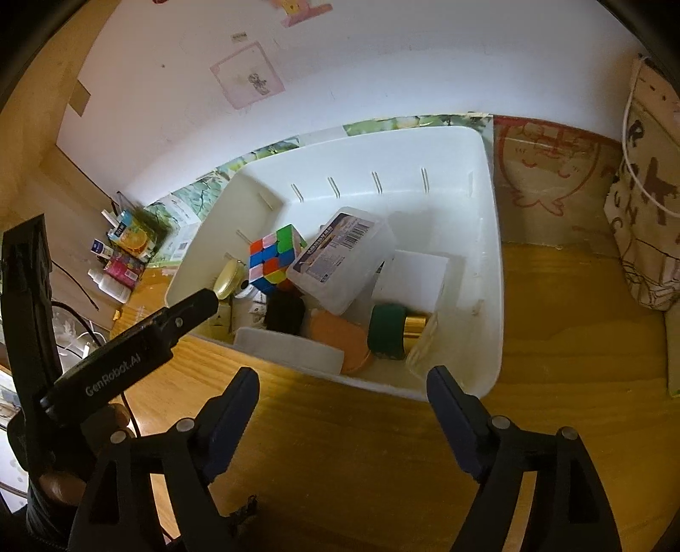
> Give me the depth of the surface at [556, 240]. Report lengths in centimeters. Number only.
20.2
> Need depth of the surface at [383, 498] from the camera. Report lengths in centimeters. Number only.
16.6
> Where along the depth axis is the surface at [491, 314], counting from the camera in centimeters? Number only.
13.0
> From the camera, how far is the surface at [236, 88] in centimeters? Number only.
20.4
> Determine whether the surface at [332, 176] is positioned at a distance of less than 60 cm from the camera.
Yes
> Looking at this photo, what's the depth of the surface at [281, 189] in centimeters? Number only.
34.7
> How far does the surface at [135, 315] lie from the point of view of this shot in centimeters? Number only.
44.0
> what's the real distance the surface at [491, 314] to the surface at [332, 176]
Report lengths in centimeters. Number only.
25.9
